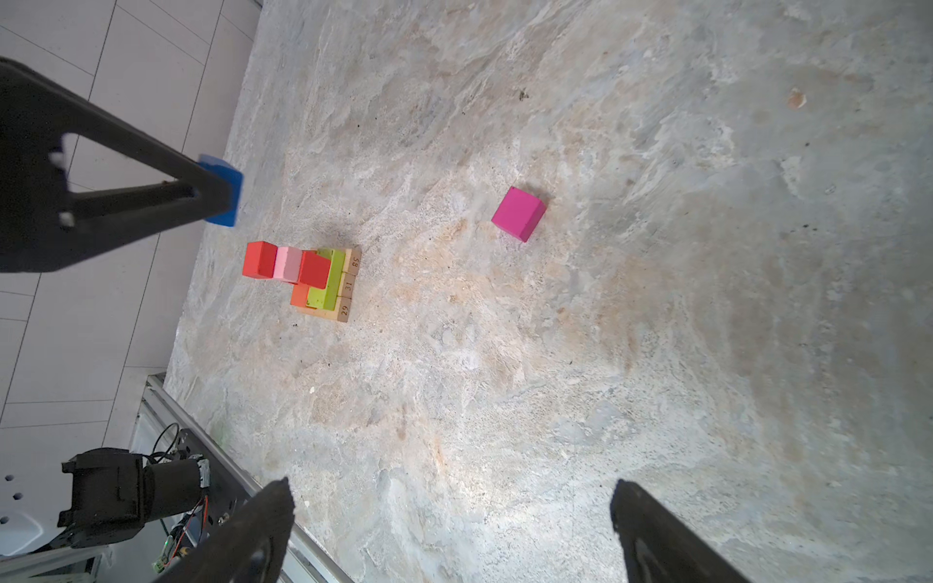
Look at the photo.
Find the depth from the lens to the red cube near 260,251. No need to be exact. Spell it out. thirty centimetres
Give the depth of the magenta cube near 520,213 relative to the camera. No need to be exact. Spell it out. twenty-five centimetres
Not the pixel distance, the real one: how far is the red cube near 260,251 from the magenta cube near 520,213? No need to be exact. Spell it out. twenty-three centimetres
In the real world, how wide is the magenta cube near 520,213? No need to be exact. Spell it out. three centimetres
